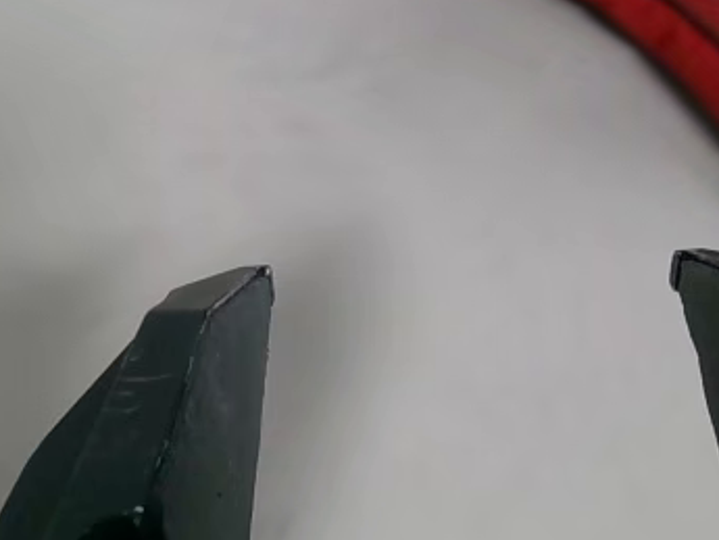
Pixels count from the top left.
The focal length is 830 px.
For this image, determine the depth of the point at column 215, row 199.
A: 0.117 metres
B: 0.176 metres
B: 0.176 metres
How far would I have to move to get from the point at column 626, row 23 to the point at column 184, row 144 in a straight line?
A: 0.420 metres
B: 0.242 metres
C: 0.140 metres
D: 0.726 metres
C: 0.140 metres
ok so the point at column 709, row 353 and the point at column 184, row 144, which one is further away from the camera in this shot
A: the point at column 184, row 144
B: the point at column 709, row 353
A: the point at column 184, row 144
